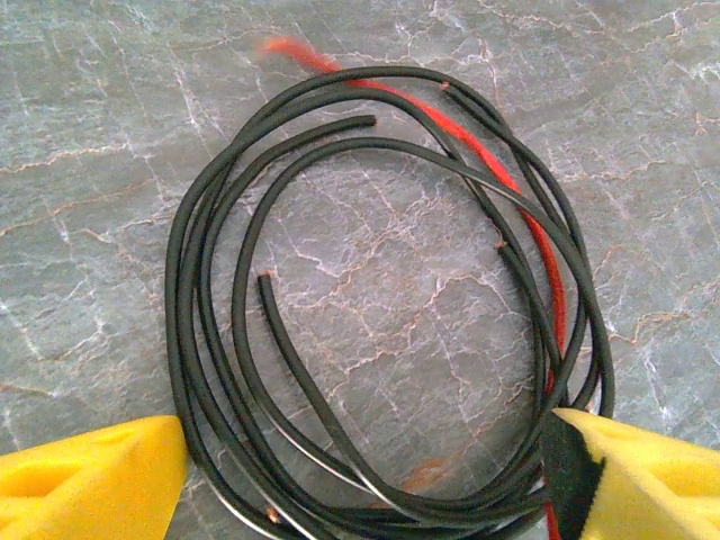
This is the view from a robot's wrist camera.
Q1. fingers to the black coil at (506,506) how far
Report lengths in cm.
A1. 4.5

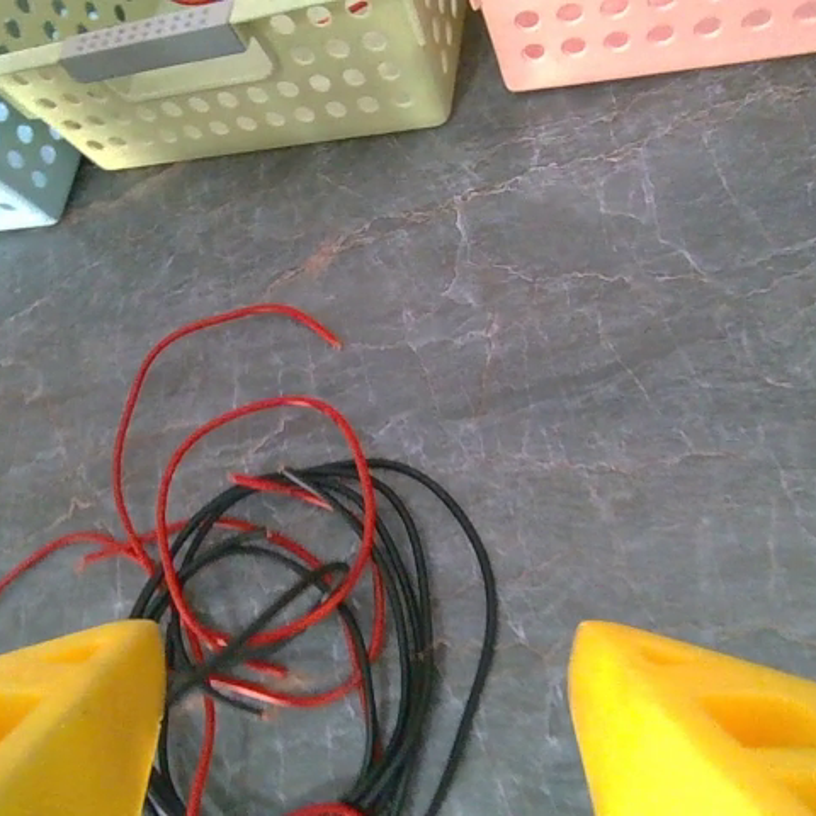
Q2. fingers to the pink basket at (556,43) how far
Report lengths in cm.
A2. 23.4

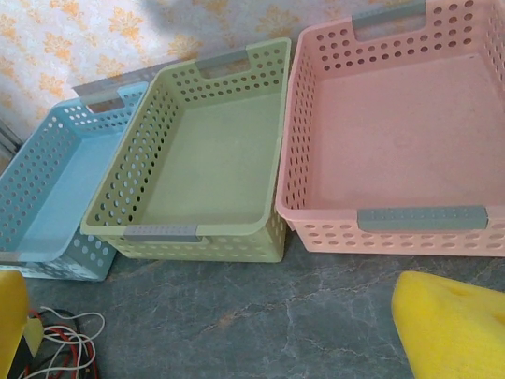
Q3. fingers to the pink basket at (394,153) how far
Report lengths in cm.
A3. 35.7

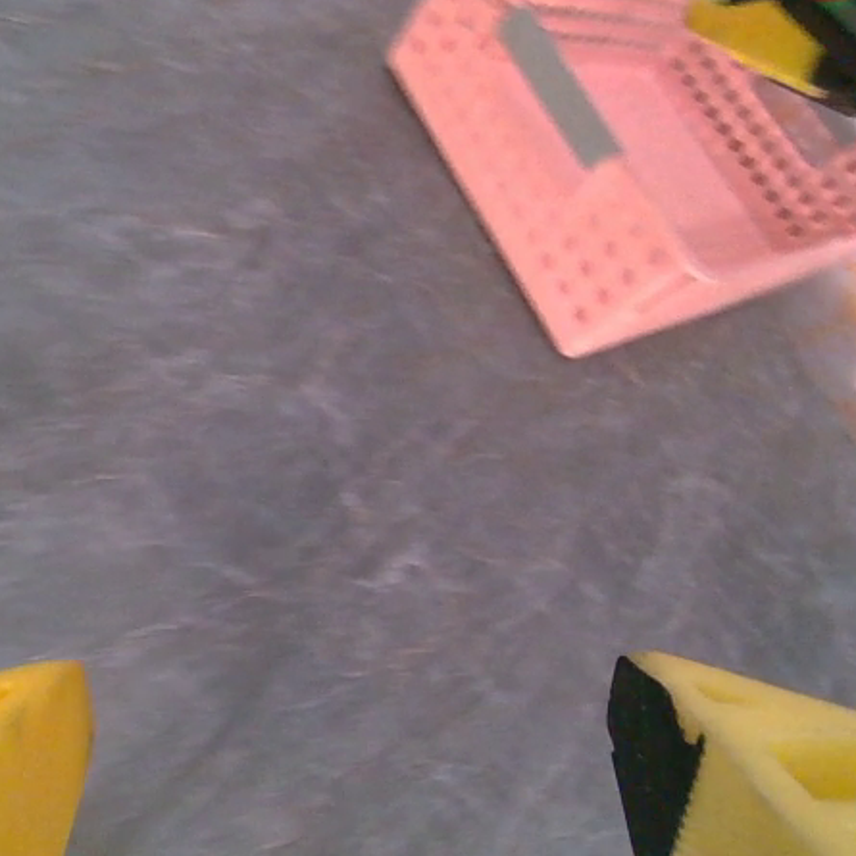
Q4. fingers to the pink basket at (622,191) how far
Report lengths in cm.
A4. 27.6

